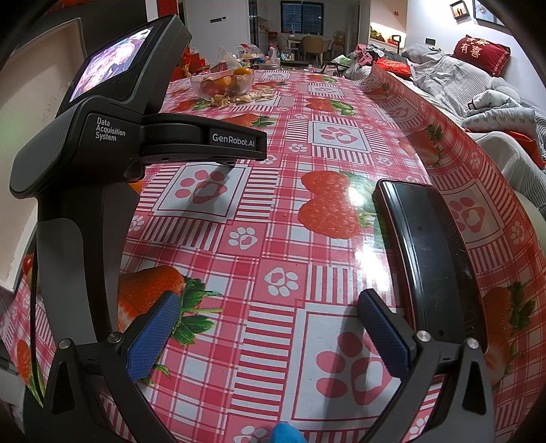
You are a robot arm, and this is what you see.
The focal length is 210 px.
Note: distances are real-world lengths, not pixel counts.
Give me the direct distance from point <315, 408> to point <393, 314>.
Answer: 62 mm.
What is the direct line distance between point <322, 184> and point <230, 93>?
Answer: 270 mm.
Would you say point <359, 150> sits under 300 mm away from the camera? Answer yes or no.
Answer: Yes.
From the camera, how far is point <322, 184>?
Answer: 172 mm.
